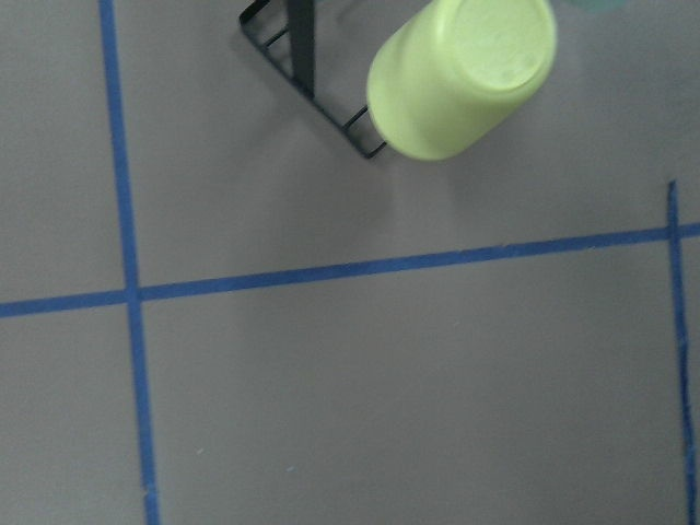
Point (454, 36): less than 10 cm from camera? no
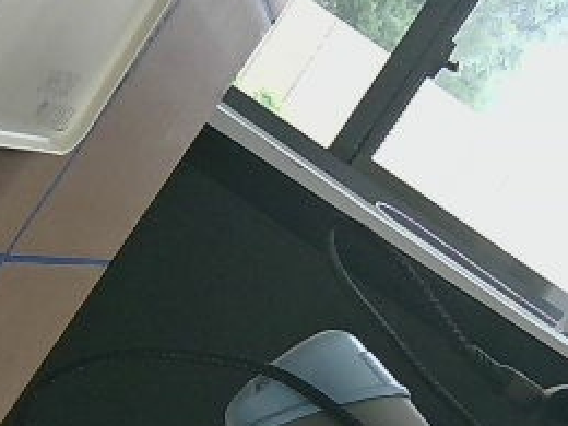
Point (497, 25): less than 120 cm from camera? no
